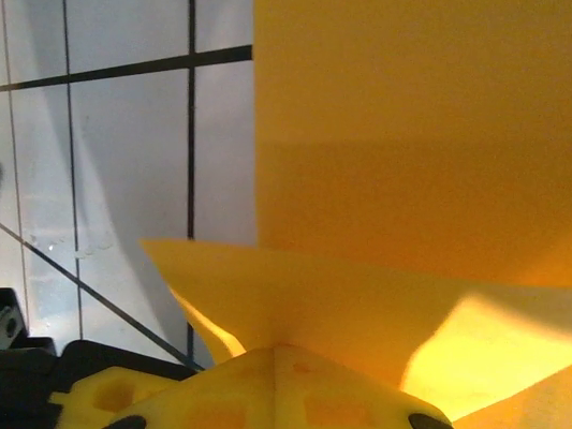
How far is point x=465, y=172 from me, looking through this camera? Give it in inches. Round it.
3 inches
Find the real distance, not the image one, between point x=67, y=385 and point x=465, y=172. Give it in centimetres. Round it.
10 centimetres
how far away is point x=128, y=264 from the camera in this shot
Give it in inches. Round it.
7 inches
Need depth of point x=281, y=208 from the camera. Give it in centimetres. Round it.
11 centimetres
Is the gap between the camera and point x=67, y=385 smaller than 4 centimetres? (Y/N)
N
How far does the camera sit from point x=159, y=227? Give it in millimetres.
149 millimetres
